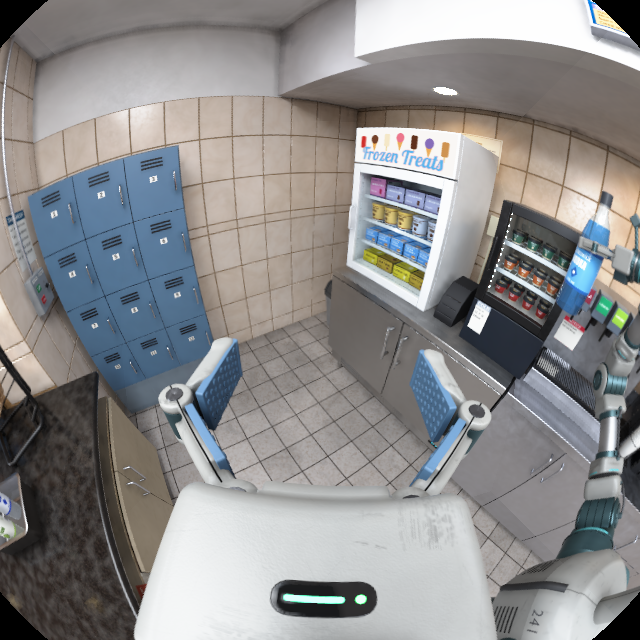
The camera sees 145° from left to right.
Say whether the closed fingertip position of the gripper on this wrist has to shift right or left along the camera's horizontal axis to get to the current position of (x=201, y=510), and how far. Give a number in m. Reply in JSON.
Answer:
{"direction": "left", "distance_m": 0.030}

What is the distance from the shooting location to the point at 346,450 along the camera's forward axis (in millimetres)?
1538

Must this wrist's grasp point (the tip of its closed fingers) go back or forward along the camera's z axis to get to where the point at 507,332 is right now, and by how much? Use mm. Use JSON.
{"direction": "forward", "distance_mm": 710}

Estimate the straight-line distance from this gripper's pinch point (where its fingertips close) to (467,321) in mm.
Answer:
1092

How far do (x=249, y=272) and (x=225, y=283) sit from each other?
22.1 cm

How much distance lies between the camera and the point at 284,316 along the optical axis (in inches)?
98.84

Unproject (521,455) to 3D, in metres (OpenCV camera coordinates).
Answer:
(0.941, 0.633, 0.795)

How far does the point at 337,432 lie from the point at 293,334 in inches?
44.37

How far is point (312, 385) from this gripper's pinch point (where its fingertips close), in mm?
1924

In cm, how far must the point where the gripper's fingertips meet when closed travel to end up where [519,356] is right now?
107.7

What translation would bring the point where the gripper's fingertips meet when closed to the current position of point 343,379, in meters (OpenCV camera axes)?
(0.190, 0.469, 1.916)

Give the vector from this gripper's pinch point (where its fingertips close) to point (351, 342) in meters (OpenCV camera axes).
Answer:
(0.211, 0.130, 1.578)

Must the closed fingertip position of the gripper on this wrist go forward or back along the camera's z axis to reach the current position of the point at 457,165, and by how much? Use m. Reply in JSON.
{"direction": "forward", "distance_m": 0.647}

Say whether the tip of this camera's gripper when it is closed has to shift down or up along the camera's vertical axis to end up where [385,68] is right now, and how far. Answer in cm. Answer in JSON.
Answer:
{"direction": "up", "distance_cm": 118.5}

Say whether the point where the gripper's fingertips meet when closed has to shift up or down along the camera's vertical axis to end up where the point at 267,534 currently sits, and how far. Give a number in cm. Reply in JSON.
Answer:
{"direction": "down", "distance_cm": 2.0}

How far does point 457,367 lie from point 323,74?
168.9 centimetres

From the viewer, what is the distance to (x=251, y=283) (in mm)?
2091

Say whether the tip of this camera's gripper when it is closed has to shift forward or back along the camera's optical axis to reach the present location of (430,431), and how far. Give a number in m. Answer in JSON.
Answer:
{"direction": "back", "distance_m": 0.032}

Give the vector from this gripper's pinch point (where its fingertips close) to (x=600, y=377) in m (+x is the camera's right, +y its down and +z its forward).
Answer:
(0.696, 0.120, 0.202)

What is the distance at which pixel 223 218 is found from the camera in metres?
1.651
